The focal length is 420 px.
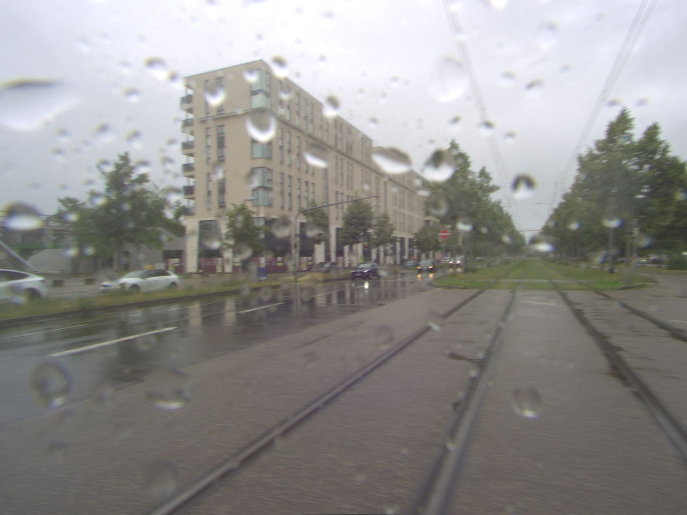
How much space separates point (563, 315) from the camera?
10.4 m

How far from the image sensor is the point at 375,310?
12488 millimetres

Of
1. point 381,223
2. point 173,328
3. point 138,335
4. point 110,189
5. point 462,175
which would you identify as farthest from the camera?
point 381,223

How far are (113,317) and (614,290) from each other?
2058 centimetres

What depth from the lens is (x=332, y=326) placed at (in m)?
9.48

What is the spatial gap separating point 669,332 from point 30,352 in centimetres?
1233

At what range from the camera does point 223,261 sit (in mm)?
55229

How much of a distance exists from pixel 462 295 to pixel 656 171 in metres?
17.8

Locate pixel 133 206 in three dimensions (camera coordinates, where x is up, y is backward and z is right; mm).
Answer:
(2135, -18485, -9073)

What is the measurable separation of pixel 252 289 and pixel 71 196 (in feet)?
208

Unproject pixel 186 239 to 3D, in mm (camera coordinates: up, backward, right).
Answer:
(2350, -57576, -21225)

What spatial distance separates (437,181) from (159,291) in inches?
754

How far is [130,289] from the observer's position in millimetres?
19451

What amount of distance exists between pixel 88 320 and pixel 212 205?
42.4 meters

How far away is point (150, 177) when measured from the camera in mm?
19864

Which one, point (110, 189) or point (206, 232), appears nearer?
point (110, 189)

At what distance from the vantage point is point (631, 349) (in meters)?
6.60

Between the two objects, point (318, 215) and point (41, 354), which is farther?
point (318, 215)

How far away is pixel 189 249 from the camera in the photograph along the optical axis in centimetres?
5740

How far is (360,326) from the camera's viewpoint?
9340mm

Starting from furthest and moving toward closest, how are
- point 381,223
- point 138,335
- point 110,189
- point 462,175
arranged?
1. point 381,223
2. point 462,175
3. point 110,189
4. point 138,335

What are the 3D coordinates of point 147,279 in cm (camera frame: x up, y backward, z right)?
(-114, -2316, -1065)

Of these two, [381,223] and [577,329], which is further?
[381,223]
